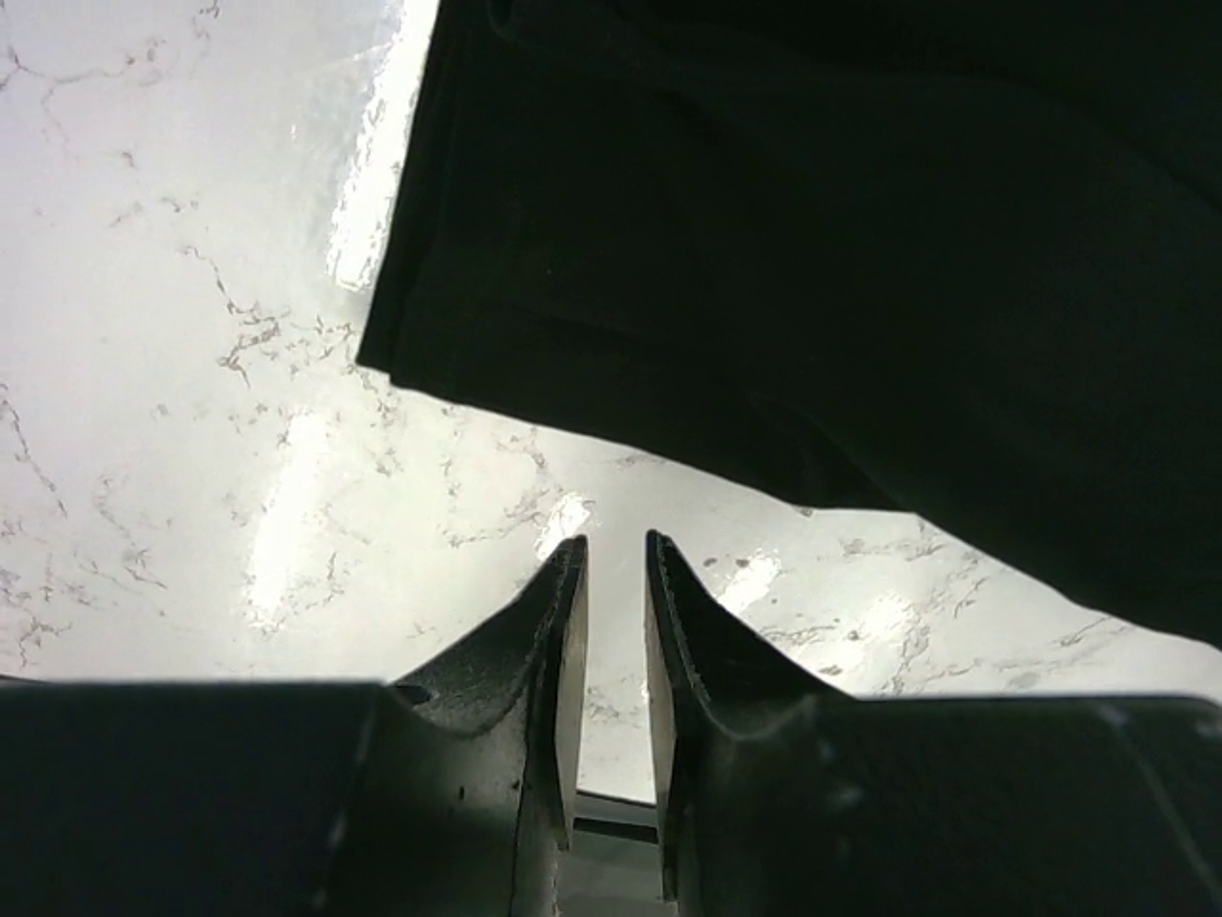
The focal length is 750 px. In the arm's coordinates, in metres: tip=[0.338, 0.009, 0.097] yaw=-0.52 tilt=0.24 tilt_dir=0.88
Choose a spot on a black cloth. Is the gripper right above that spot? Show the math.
Black cloth: pixel (854, 253)
Going straight down, the gripper lands at: (604, 363)
Error right in the image ≈ 0.066 m
Error up in the image ≈ 0.031 m
Image right, in the arm's axes = (cos(yaw), sin(yaw)) = (cos(-0.52), sin(-0.52)) = (0.868, -0.497)
Image up, in the arm's axes = (-sin(yaw), cos(yaw)) = (0.497, 0.868)
Move = error right * image right + error up * image up = 0.066 * (0.868, -0.497) + 0.031 * (0.497, 0.868) = (0.073, -0.006) m
Goal = tip + move = (0.338, 0.009) + (0.073, -0.006) = (0.411, 0.003) m
Distance to move = sqrt(0.073^2 + (-0.006)^2) = 0.073 m
Lined up (within 0.02 m)? 0.073 >= 0.02, so no
